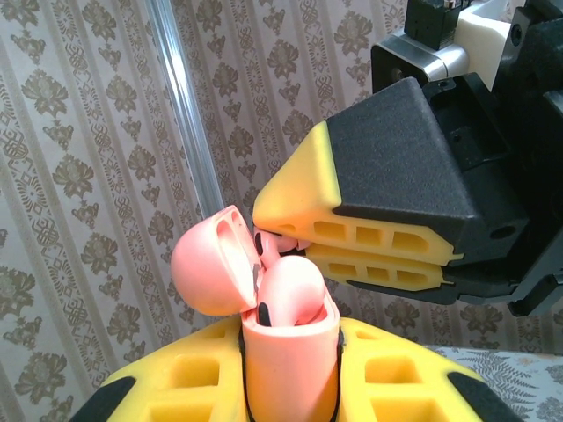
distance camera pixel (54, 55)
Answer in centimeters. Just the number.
55.3
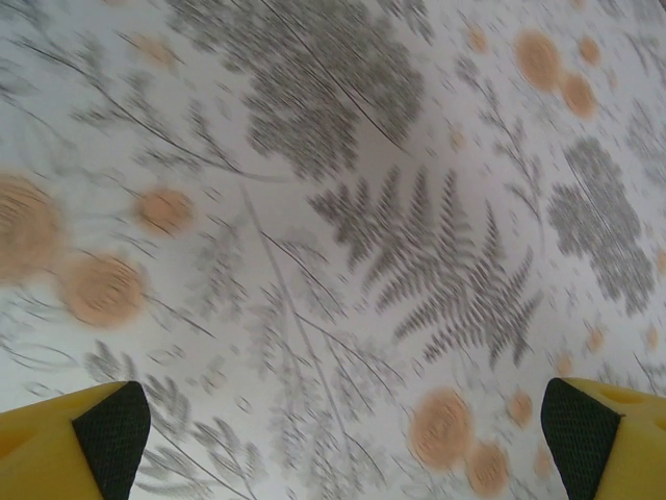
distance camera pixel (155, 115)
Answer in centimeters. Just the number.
16.9
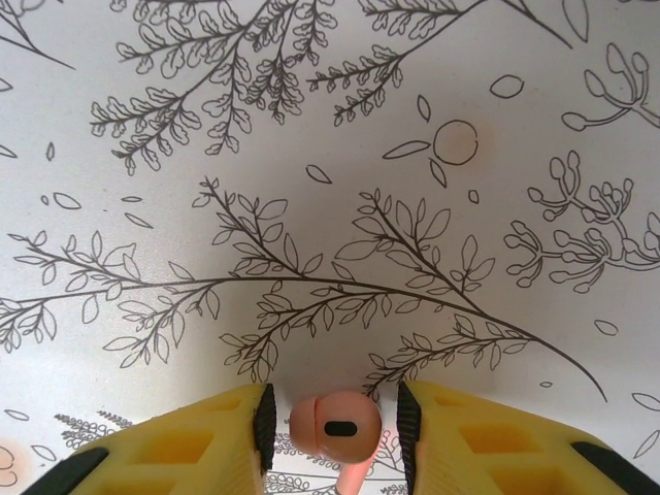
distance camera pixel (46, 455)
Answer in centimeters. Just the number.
9.8
